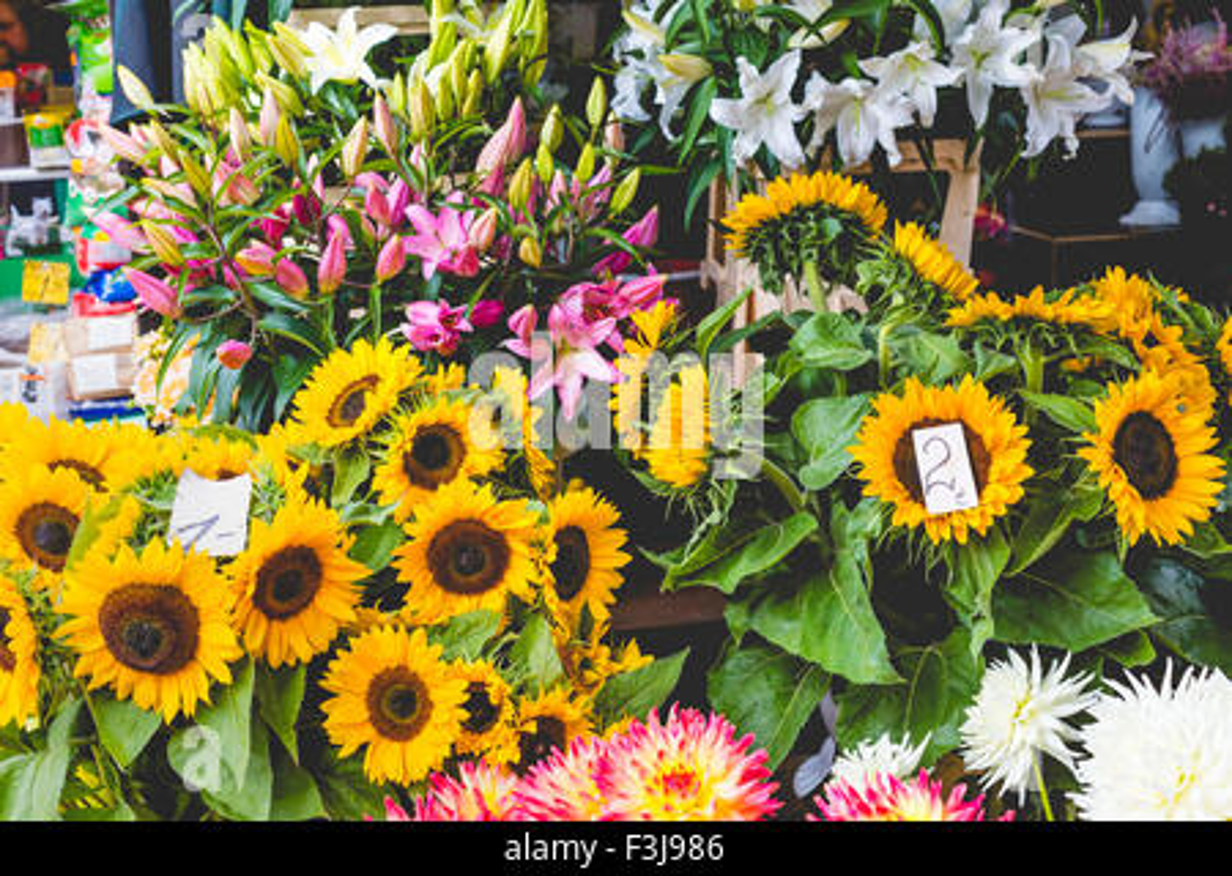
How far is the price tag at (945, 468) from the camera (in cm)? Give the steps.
Endpoints: (937, 424), (954, 513)
Actual size ≈ 6.3 cm
Size in the image = √((954 - 937)² + (513 - 424)²) = 91 px
Focal length ≈ 1020 px
Distance = focal length × actual size / size in the image = 1020 × 6.3 / 91 = 70.6 cm
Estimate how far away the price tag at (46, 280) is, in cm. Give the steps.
Endpoints: (21, 282), (70, 282)
Actual size ≈ 11.9 cm
Size in the image = 70 - 21 = 49 px
Distance = focal length × actual size / size in the image = 1020 × 11.9 / 49 = 247.7 cm
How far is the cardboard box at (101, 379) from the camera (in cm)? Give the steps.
Endpoints: (68, 376), (133, 376)
Actual size ≈ 13.5 cm
Size in the image = 133 - 68 = 65 px
Distance = focal length × actual size / size in the image = 1020 × 13.5 / 65 = 211.8 cm
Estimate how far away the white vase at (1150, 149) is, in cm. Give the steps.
Endpoints: (1147, 90), (1136, 228)
Actual size ≈ 30.5 cm
Size in the image = √((1147 - 1136)² + (228 - 90)²) = 138 px
Distance = focal length × actual size / size in the image = 1020 × 30.5 / 138 = 225.4 cm
